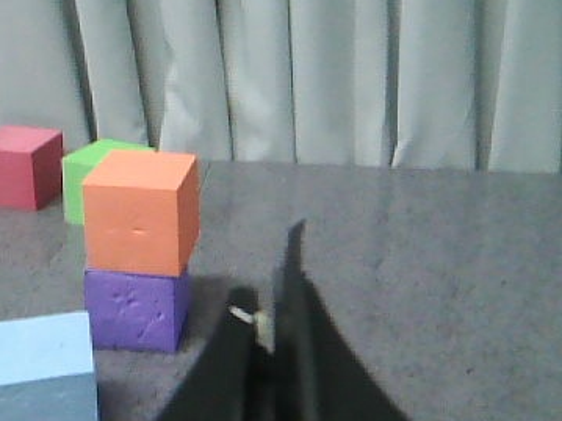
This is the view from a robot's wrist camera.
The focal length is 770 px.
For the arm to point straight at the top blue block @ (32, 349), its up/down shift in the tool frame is 187 mm down.
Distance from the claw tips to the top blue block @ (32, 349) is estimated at 340 mm.
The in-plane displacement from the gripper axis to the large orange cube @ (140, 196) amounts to 78 mm to the left and 132 mm down.
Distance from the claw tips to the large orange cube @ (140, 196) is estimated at 365 mm.
